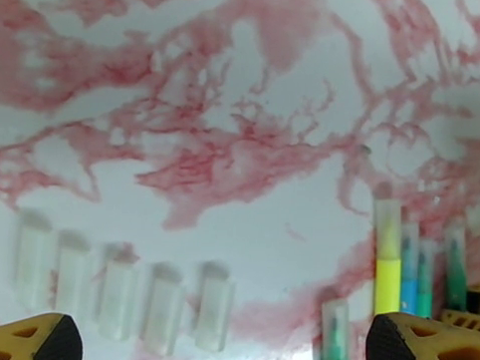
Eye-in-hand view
- Would the hand remain short of the teal pen at 334,310 following a 13 cm forward move along its axis? (Y/N)
= N
- Tell me whether the teal pen at 334,310 sits left of the fingers. (Y/N)
= N
- In this picture, how far from the camera is the yellow pen at 386,209? Measure in centimetres. Roughly is fine.
= 23
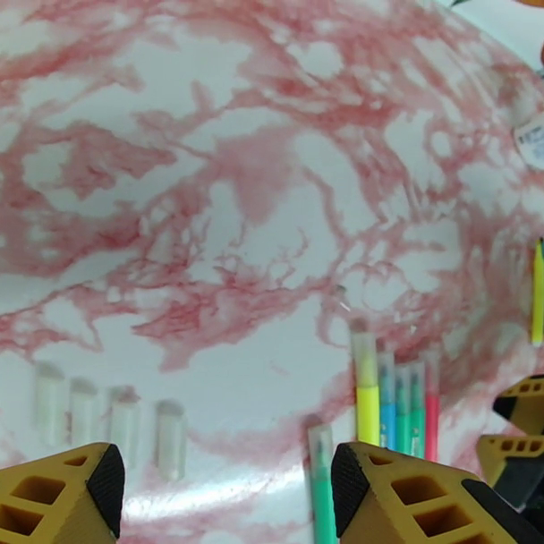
- Would the hand remain short of the yellow pen at 538,267 following a 40 cm forward move along its axis? (Y/N)
= N
- Tell me whether the teal pen at 319,435 sits left of the fingers. (Y/N)
= N
- In this picture, how far from the camera is the teal pen at 319,435? Measure in centimetres. Roughly is fine.
= 21
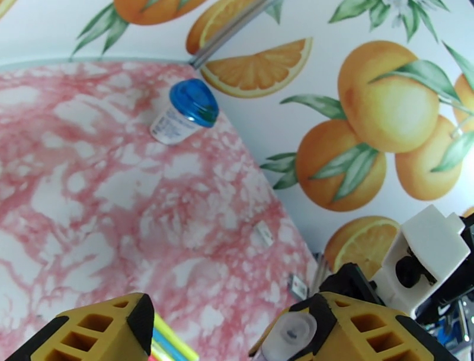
- Would the hand remain short of the blue-lidded container at 191,110 following a 76 cm forward move along its axis? (Y/N)
= N
- Tell me whether the blue-lidded container at 191,110 sits left of the fingers. (Y/N)
= Y
